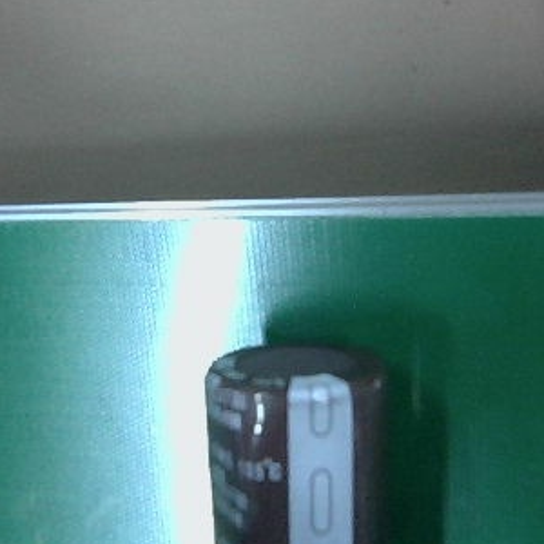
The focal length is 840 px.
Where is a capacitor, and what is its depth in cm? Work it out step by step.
Location: (292, 412)
Edge pixels: (213, 521), (382, 517)
Apparent span = sqrt((382 - 213)^2 + (521 - 517)^2) = 169 px
True span ≈ 2.8 cm
Distance from the camera = focal length * true span / apparent span = 840 * 2.8 / 169 = 13.9 cm
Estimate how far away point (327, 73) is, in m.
0.210
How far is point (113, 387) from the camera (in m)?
0.167
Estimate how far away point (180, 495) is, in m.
0.168
